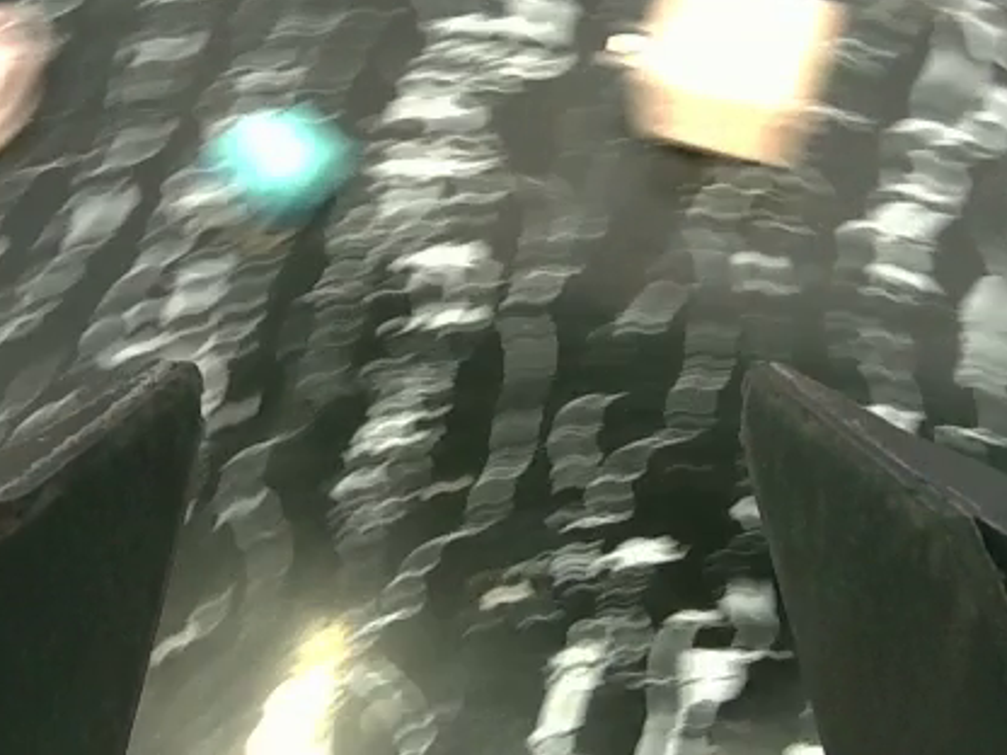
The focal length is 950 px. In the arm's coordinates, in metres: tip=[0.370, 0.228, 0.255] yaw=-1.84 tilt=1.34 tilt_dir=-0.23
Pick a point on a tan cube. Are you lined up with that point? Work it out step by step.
Tan cube: pixel (724, 61)
Where the gripper would land if lowered vertically: (595, 590)
Gap right in the picture ≈ 0.069 m
Gap up in the picture ≈ 0.192 m
Picture right, in the arm's axes = (cos(yaw), sin(yaw)) = (cos(-1.84), sin(-1.84)) = (-0.266, -0.964)
Picture up, in the arm's axes = (-sin(yaw), cos(yaw)) = (0.964, -0.266)
Move = gap right * picture right + gap up * picture up = 0.069 * (-0.266, -0.964) + 0.192 * (0.964, -0.266) = (0.167, -0.118) m
Target = tip + move = (0.370, 0.228) + (0.167, -0.118) = (0.537, 0.110) m
Distance to move = sqrt(0.167^2 + (-0.118)^2) = 0.204 m
Lined up (within 0.02 m)? 0.204 >= 0.02, so no
